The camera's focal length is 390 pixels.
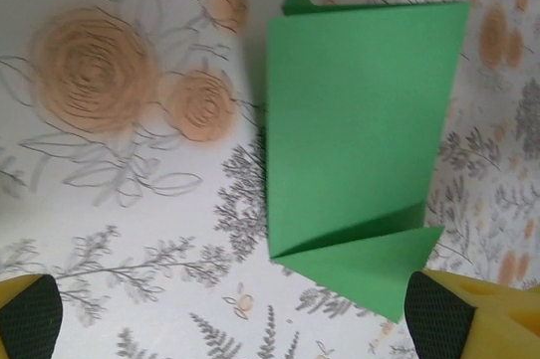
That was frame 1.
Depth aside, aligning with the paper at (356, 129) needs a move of six centimetres right and one centimetre up.
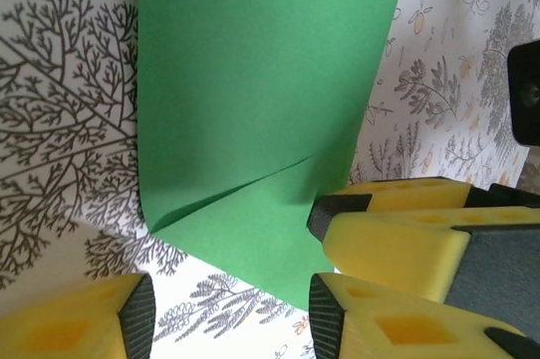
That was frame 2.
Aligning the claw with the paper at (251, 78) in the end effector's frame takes one centimetre right and four centimetres up.
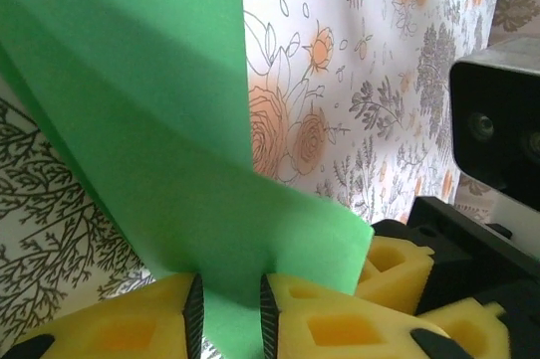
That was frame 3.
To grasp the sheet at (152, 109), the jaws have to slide left.
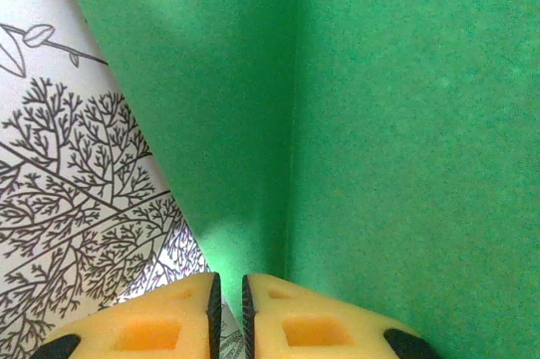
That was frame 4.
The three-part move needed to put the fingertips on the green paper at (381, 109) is three centimetres right, five centimetres up and zero centimetres back.
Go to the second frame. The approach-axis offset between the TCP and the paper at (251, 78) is three centimetres.
